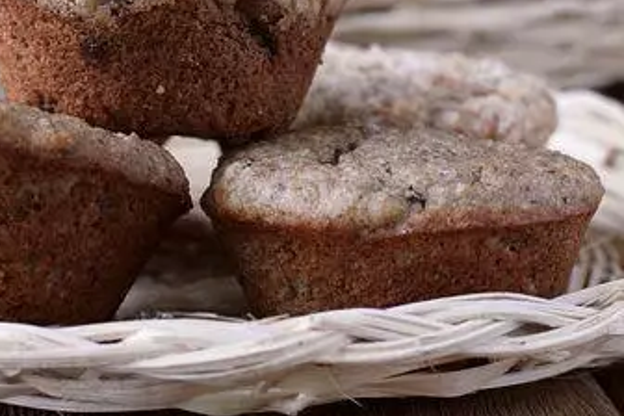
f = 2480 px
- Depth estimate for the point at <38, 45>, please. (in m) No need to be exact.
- 0.46 m
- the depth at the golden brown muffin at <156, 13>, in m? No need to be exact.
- 0.45 m
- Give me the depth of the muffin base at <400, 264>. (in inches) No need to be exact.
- 17 in
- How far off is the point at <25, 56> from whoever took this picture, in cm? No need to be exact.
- 47 cm
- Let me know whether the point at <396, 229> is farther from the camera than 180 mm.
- yes
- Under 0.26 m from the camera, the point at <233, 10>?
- no
